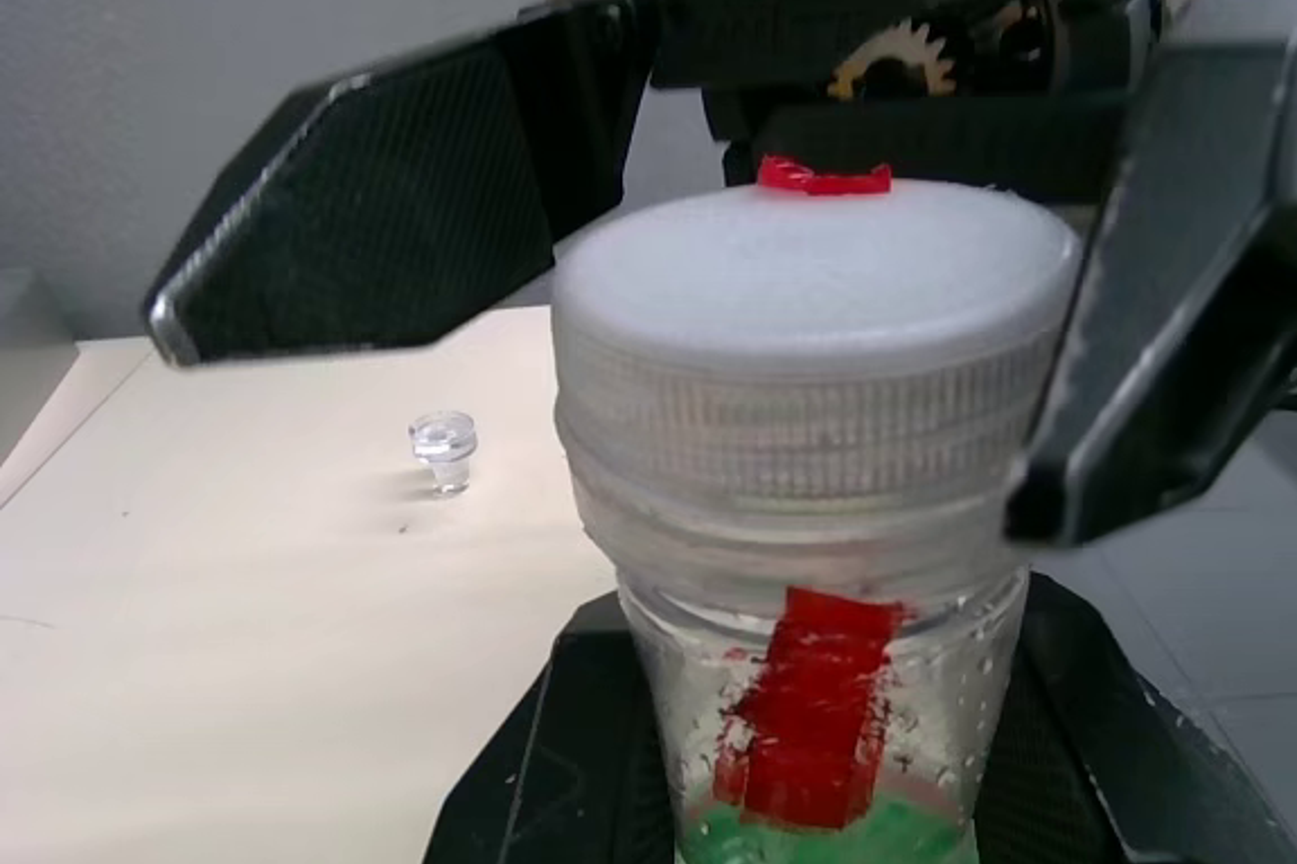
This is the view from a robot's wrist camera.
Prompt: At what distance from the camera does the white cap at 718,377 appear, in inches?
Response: Around 2.0 inches.

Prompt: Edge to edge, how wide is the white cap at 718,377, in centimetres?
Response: That'd be about 3.1 centimetres.

